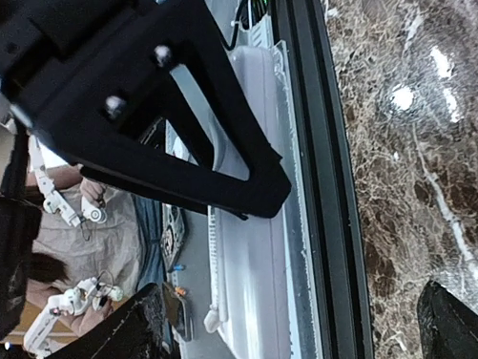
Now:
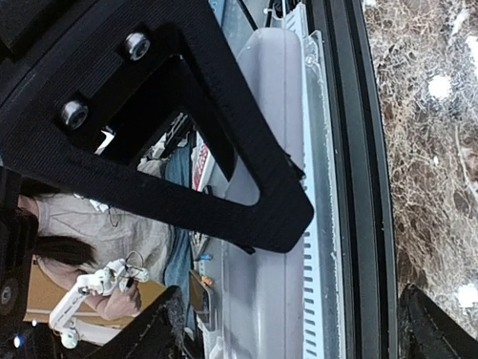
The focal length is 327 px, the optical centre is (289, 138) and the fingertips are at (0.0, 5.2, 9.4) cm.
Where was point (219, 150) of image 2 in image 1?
[199, 145]
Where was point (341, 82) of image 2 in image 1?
[305, 88]
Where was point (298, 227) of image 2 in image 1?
[280, 197]
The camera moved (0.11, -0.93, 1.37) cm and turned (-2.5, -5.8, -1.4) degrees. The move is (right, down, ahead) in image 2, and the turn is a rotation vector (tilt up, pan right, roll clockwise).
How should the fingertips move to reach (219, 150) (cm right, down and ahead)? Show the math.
Match in image 1: (199, 145)
Lens distortion: small
Without the rotation = (199, 145) rotated by (2.5, 5.8, 1.4) degrees = (234, 129)
Shift in y = 129 - 150 = -21 px
Pixels from centre = 129 - 138 = -9 px
Depth = (focal length · move down - pixels from centre · move ahead) / shift = (327 · (-0.93) - (-9) · 1.37) / (-21) = (-304.11 - (-12.33)) / (-21) = -291.78 / (-21) = 13.9 cm
Right of the camera = (x - centre x) · depth / focal length = (219 - 289) · 13.9 / 327 = -3.0 cm
Down from the camera = (y - centre y) · depth / focal length = (150 - 138) · 13.9 / 327 = 0.5 cm
Offset = (right, down, depth) - fingertips = (-3.0, 0.5, 13.9) - (0.0, 5.2, 9.4) = (-3.0, -4.7, 4.5) cm
Between the fingers? no
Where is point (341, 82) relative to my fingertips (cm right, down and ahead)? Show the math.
Match in image 1: (305, 88)
Lens distortion: small
Without the rotation = (305, 88) rotated by (2.5, 5.8, 1.4) degrees = (340, 74)
Shift in y = 74 - 82 = -8 px, too small to triangulate
Depth by eye ≈ 28.2 cm
Right of the camera = (x - centre x) · depth / focal length = (341 - 289) · 28.2 / 327 = 4.5 cm
Down from the camera = (y - centre y) · depth / focal length = (82 - 138) · 28.2 / 327 = -4.8 cm
Offset = (right, down, depth) - fingertips = (4.5, -4.8, 28.2) - (0.0, 5.2, 9.4) = (4.5, -10.0, 18.8) cm
Between the fingers? no
